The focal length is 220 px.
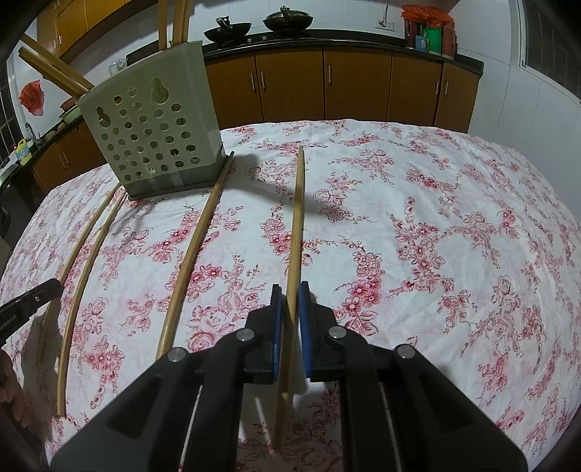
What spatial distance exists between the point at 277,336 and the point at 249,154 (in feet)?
0.73

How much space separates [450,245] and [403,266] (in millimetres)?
52

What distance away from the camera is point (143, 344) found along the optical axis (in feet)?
0.37

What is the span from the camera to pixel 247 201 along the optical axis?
0.637ft

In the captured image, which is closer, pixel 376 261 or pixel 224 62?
pixel 376 261

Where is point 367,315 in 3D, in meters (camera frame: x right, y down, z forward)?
(0.046, 0.046, 0.120)

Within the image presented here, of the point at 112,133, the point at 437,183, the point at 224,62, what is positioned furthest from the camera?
the point at 224,62

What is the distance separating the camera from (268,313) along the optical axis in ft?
0.31

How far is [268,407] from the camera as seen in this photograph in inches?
3.56

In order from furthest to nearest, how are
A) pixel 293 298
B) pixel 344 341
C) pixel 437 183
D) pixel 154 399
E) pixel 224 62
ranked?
pixel 224 62 > pixel 437 183 > pixel 293 298 > pixel 344 341 > pixel 154 399

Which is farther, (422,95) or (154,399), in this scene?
(422,95)

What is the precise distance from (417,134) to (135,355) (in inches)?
16.75

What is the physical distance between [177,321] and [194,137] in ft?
0.51

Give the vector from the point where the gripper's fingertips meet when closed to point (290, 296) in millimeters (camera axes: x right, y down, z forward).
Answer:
(0, -1, 0)

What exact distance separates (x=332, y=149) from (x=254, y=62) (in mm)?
1154

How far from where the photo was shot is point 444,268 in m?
0.13

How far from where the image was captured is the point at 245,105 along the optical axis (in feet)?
3.84

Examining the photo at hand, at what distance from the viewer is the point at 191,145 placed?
18.3cm

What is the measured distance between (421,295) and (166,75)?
0.806ft

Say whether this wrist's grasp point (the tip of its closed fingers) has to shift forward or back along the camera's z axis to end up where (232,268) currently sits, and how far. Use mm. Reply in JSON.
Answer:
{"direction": "forward", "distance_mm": 20}

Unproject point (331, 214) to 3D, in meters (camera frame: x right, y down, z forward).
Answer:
(0.034, -0.018, 0.177)

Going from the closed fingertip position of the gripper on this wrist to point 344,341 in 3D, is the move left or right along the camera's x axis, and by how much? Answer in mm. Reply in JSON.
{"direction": "right", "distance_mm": 19}

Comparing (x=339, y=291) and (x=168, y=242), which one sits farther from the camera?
(x=168, y=242)

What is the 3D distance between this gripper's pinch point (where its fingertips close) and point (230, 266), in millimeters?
50

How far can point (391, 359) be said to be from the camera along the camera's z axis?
67 millimetres

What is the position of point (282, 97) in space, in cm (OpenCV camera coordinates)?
(-4.0, -83.0, 114.0)

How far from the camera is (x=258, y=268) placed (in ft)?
0.48
